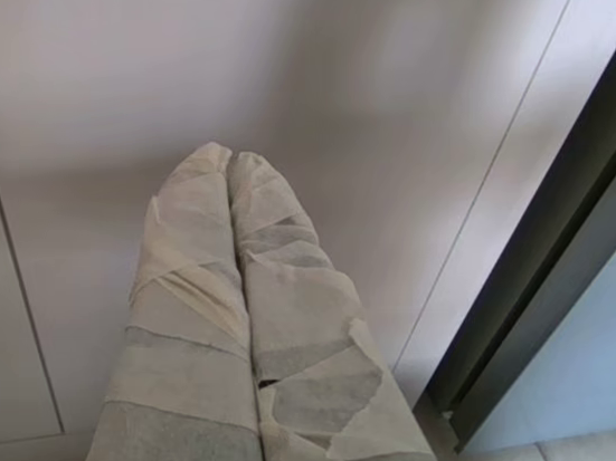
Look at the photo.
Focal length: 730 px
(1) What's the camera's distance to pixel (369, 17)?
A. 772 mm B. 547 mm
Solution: B
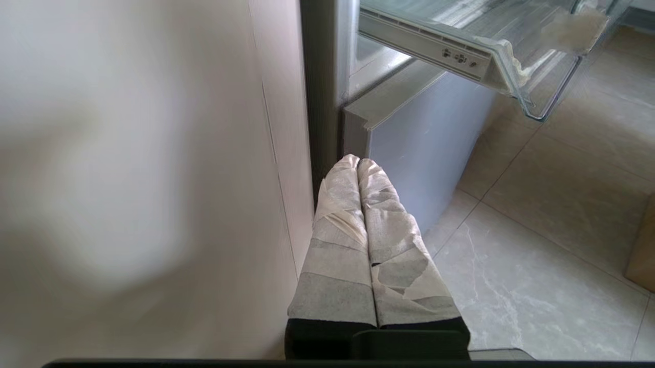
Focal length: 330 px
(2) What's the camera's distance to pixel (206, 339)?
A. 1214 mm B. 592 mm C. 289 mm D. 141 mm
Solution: B
